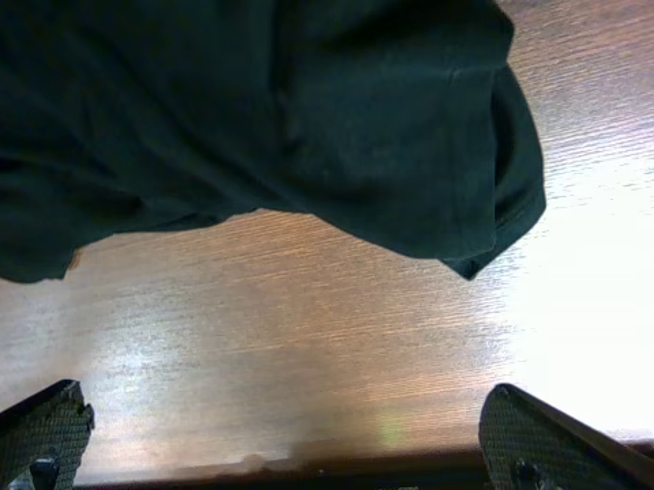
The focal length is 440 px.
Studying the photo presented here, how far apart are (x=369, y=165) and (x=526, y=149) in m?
0.085

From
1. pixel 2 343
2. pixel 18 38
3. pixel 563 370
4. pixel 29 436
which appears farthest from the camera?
pixel 2 343

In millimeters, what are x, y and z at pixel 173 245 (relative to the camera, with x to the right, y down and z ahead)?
(-109, 0, 307)

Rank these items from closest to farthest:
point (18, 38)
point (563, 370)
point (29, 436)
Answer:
1. point (29, 436)
2. point (18, 38)
3. point (563, 370)

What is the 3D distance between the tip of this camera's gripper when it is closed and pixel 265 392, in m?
0.279

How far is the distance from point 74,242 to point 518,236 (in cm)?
29.6

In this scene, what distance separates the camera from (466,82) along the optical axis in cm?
23.6

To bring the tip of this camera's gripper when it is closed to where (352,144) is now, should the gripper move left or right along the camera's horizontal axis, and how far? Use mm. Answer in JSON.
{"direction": "right", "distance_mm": 23}

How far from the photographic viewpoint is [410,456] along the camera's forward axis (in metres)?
0.372

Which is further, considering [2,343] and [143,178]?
[2,343]

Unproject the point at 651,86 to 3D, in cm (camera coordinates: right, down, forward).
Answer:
(16.8, -8.2, 24.5)

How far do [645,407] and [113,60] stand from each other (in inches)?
16.52

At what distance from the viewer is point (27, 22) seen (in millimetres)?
242

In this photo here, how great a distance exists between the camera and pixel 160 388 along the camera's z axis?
14.44 inches

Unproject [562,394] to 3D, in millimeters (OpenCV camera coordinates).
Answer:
(167, 107, 332)

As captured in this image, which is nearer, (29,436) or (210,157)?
(29,436)

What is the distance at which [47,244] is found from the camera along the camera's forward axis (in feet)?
0.967

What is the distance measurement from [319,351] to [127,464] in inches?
9.69

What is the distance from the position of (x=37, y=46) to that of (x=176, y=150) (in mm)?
104

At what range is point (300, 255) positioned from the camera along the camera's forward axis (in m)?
0.301

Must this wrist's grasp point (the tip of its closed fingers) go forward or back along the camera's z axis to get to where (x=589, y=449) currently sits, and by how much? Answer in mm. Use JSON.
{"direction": "back", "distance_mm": 26}

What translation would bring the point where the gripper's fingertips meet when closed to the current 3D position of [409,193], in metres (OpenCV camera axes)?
(0.057, -0.064, 0.169)

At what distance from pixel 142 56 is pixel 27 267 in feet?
0.584

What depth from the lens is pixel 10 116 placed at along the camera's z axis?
26.4 centimetres

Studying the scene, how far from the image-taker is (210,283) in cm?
31.7

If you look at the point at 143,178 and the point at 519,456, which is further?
the point at 143,178

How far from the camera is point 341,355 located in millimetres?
335
